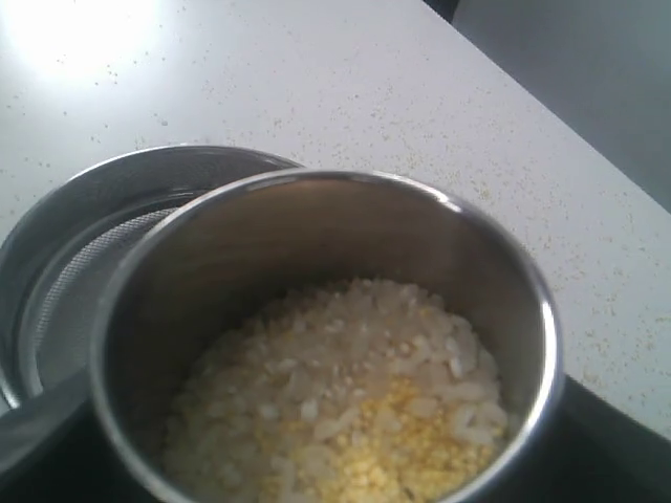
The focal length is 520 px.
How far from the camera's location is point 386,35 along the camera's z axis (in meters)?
0.60

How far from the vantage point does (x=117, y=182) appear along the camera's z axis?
31.8 centimetres

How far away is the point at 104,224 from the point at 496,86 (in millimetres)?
424

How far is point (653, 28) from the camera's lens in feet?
2.58

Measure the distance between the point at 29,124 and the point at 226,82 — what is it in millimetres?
168

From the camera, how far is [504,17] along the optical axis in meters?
1.02

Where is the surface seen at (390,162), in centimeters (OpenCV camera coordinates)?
(4.8, -5.9, 44.9)

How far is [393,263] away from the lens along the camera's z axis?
0.378ft

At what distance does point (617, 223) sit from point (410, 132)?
0.20m

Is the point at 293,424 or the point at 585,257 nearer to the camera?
the point at 293,424

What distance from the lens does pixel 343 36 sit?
57.8 centimetres

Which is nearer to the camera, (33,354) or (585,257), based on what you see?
(33,354)

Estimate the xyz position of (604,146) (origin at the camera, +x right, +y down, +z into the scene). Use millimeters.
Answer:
(468, -147, 908)

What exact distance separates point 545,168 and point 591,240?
8.7 cm

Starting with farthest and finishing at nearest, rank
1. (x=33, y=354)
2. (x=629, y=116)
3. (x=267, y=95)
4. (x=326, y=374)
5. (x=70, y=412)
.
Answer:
(x=629, y=116), (x=267, y=95), (x=33, y=354), (x=326, y=374), (x=70, y=412)

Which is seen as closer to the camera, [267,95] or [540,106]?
[267,95]

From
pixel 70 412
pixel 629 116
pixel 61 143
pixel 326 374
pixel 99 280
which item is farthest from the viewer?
pixel 629 116

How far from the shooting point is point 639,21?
2.626 ft

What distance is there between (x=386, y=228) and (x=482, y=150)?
1.319ft

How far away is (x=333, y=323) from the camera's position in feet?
0.36

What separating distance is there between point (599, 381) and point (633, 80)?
0.67m

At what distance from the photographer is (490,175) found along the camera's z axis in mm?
462

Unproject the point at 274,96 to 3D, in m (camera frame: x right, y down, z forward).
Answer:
(-0.057, -0.125, 0.484)
